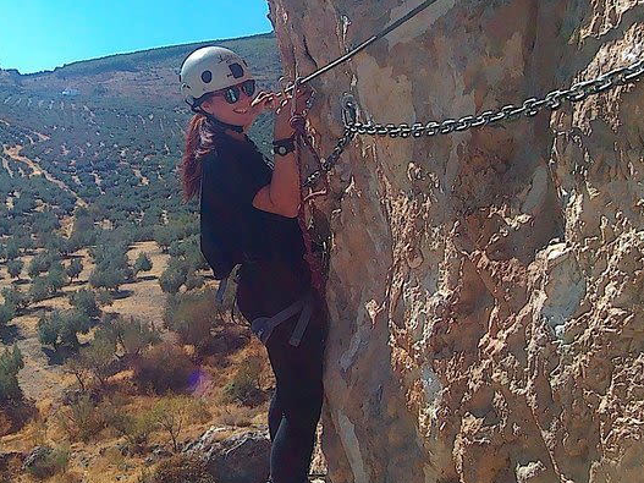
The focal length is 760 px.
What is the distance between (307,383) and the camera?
137 inches

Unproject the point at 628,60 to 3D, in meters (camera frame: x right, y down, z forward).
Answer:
(0.74, -0.44, 1.82)

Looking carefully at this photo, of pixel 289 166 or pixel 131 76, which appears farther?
pixel 131 76

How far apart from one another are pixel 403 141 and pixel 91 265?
23375 millimetres

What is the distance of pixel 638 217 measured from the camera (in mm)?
1814

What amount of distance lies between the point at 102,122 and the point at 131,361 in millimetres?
44648

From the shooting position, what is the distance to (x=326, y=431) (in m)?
3.65

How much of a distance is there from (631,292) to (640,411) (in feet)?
0.94

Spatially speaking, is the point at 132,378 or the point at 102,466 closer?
the point at 102,466

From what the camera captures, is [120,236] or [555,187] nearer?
[555,187]

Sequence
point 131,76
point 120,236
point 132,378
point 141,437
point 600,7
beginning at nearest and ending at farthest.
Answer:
point 600,7, point 141,437, point 132,378, point 120,236, point 131,76

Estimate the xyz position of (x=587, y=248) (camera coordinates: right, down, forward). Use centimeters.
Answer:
(70, 2, 197)

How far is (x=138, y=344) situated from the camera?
51.6ft

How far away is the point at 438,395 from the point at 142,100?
6671 centimetres

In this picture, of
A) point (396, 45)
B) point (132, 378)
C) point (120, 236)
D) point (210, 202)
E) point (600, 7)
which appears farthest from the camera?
point (120, 236)

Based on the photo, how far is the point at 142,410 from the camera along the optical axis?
13.2 m

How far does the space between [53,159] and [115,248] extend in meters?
21.9

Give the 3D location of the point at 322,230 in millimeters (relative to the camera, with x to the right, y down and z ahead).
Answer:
(0, -52, 3592)

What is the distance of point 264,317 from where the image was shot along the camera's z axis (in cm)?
341

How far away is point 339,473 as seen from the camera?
3.54 m

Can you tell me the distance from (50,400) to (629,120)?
14.4 metres

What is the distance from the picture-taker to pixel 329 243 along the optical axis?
3528 millimetres

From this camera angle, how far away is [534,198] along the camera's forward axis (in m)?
2.22
